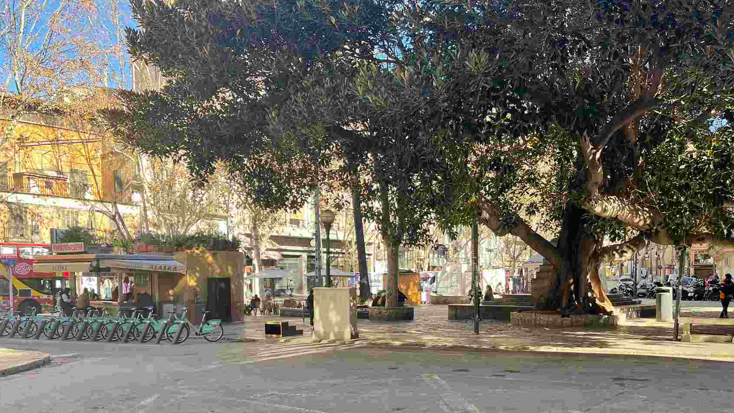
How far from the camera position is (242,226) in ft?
185

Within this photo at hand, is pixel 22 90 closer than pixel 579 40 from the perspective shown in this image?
No

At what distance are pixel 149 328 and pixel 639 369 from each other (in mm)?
13458

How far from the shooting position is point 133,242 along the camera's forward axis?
3002 centimetres

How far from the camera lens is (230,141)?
19.3m

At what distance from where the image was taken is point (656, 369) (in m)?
13.8

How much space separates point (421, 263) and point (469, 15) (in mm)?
65463

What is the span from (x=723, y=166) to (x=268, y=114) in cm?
960

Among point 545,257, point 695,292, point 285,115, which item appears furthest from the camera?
point 695,292

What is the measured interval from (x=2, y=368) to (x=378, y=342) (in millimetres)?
8795

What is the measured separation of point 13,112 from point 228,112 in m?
17.6

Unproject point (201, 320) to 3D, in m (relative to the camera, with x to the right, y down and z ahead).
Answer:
(-5.68, 3.90, 27.89)

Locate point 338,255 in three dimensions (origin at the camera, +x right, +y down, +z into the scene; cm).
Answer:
(-236, 402, 6632)

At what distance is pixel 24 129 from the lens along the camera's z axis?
1726 inches

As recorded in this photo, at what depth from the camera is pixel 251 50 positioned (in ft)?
56.9

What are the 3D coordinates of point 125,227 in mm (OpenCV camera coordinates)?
(-10902, 957, 36725)

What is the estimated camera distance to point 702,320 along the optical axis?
64.7 feet

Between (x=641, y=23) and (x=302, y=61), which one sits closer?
(x=641, y=23)

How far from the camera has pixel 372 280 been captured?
59.6 metres

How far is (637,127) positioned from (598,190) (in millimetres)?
1770

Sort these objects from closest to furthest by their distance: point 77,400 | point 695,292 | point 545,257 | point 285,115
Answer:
point 77,400 → point 285,115 → point 545,257 → point 695,292

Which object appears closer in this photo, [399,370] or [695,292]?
[399,370]

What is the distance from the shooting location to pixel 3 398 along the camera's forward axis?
11.2m
